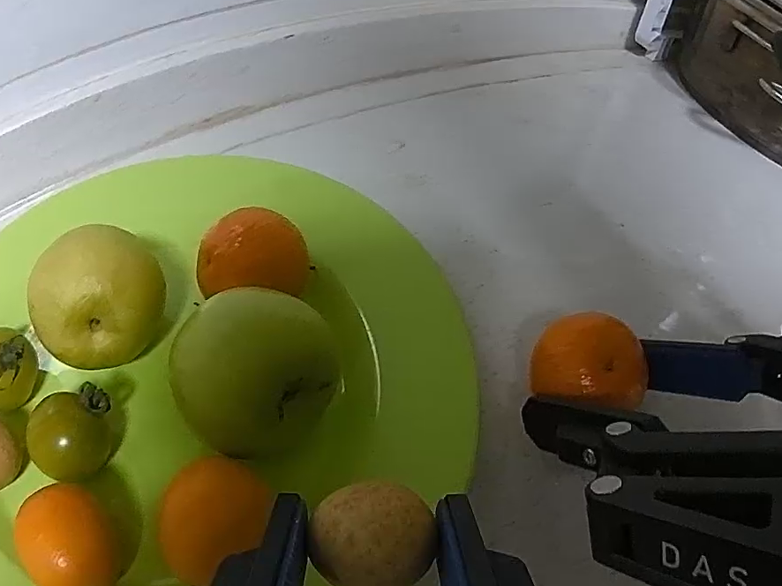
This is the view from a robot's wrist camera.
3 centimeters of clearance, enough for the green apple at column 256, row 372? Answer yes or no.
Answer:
No
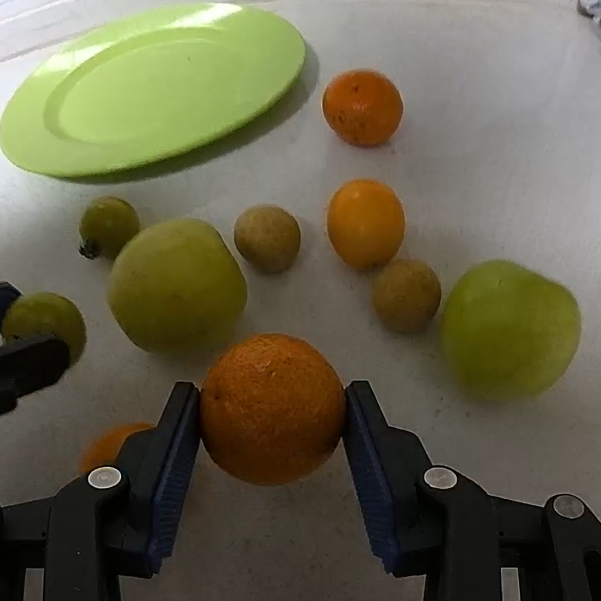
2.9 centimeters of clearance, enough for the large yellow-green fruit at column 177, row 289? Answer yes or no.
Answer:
No
